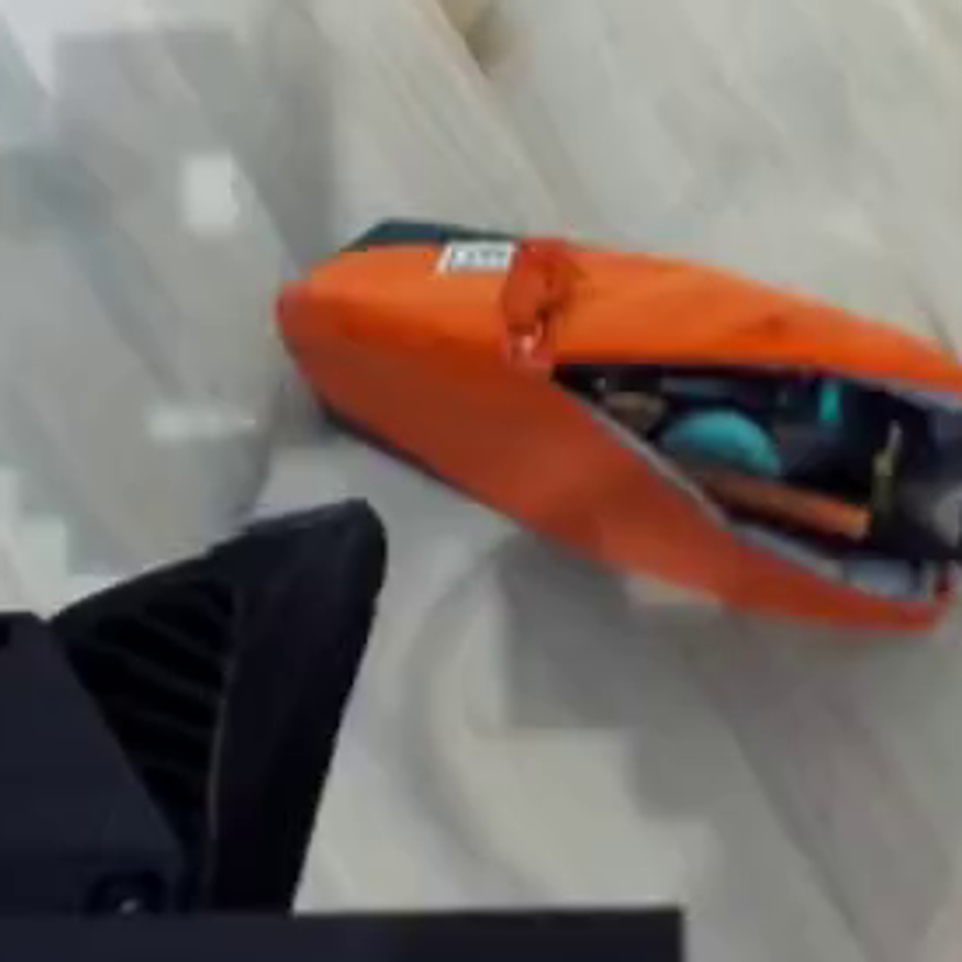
est. length of the orange bag at (690, 421): 8.6 inches.
gripper opening for the orange bag at (690, 421): 3.7 inches.
